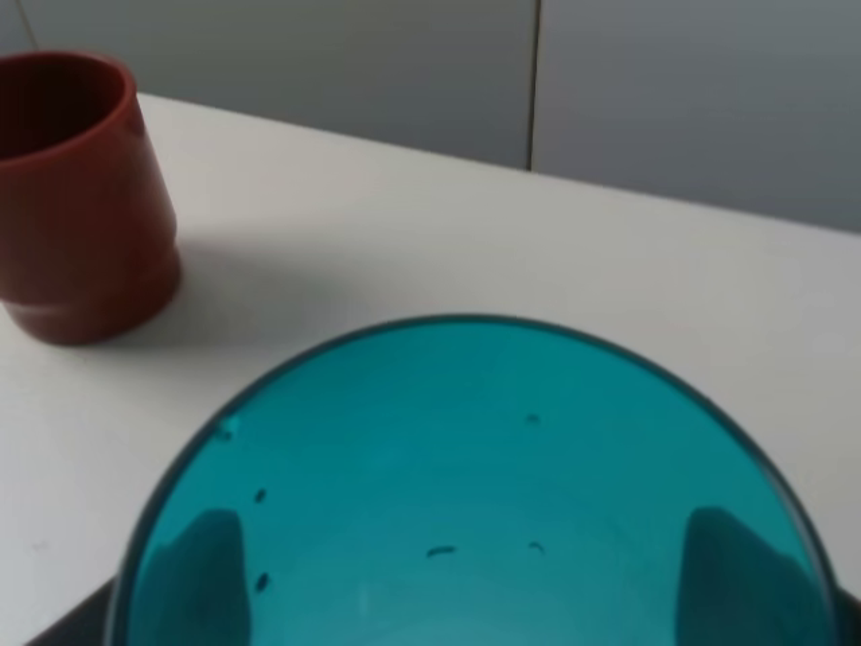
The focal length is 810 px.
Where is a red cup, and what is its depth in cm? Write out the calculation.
Pixel: (88, 222)
Edges: (90, 55), (90, 341)
Size in pixels = 341 - 55 = 286 px
Real size: about 10.8 cm
Depth = focal length * real size / size in pixels = 810 * 10.8 / 286 = 30.6 cm
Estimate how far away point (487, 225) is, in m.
0.363
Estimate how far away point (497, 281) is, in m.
0.338
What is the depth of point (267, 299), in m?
0.335
